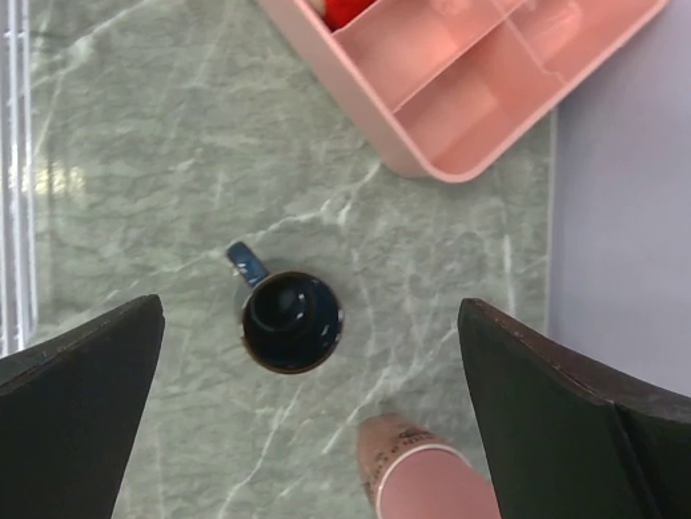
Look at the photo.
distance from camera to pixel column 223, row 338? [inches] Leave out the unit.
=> 15.1
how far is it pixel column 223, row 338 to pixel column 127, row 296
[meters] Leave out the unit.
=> 0.074
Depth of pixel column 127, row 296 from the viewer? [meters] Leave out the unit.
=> 0.363
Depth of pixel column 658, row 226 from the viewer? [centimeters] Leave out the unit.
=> 38.3
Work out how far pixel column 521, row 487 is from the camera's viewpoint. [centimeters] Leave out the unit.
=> 10.4
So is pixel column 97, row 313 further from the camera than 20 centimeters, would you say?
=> yes
